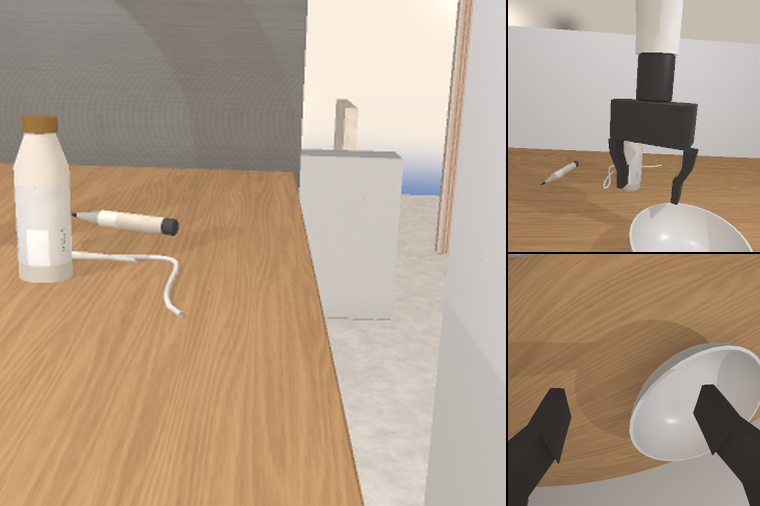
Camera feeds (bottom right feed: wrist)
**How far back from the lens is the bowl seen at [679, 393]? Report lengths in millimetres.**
185 millimetres

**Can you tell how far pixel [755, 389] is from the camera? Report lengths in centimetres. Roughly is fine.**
15 centimetres

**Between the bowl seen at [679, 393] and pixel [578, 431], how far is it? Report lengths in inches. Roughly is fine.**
6 inches

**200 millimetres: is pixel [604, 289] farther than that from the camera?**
Nope

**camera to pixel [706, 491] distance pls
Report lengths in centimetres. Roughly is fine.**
29 centimetres

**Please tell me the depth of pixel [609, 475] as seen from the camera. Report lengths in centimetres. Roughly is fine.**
30 centimetres

